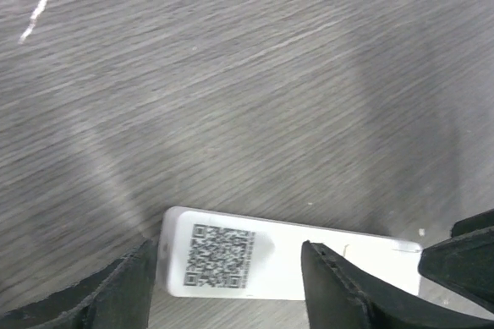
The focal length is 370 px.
How far does the camera sit from the QR code at 222,245? Roughly is fine.
=> 15 cm.
